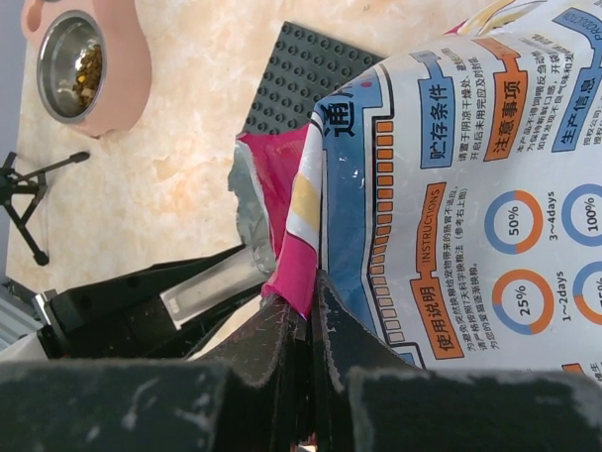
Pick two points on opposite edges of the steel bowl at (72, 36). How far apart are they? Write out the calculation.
Actual size ≈ 13.2 cm
Edge pixels: (63, 121), (79, 11)
Size in the image = sqrt((79 - 63)^2 + (121 - 11)^2) = 111 px
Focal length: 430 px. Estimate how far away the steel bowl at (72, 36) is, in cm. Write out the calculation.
Depth = focal length * actual size / size in the image = 430 * 13.2 / 111 = 51.1 cm
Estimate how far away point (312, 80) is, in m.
0.407
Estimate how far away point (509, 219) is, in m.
0.186
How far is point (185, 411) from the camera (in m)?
0.031
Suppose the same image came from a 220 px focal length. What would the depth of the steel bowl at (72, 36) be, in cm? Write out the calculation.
Depth = focal length * actual size / size in the image = 220 * 13.2 / 111 = 26.2 cm
